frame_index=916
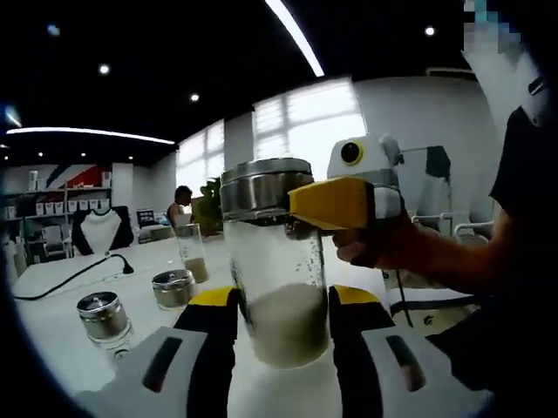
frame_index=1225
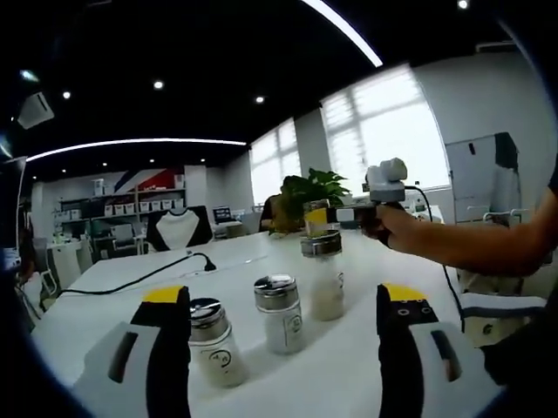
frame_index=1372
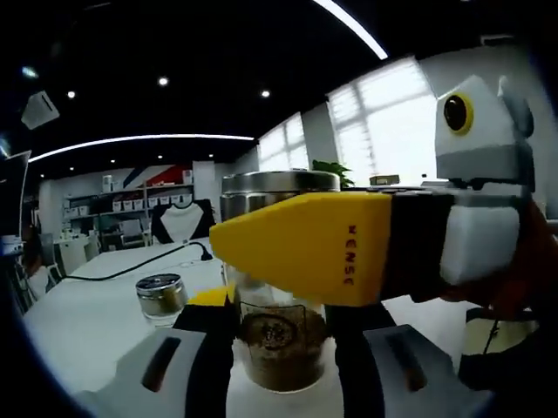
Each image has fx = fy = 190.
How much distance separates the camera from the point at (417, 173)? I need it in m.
1.81
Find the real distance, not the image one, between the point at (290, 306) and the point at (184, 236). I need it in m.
1.19
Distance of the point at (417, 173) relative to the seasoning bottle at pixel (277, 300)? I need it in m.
2.43
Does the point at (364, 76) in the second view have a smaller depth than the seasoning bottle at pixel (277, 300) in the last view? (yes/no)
No
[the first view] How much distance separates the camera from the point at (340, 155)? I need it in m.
0.19
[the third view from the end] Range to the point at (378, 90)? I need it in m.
1.93
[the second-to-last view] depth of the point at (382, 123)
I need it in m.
2.07
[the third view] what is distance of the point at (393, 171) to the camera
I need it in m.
2.07
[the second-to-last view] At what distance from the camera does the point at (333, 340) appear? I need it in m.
0.17
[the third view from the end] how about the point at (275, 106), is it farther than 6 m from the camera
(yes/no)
No
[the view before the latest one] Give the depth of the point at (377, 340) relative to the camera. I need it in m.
0.15
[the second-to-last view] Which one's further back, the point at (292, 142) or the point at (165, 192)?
point at (165, 192)
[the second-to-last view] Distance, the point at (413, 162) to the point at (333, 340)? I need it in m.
2.40
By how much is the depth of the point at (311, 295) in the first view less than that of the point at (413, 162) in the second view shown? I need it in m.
1.75
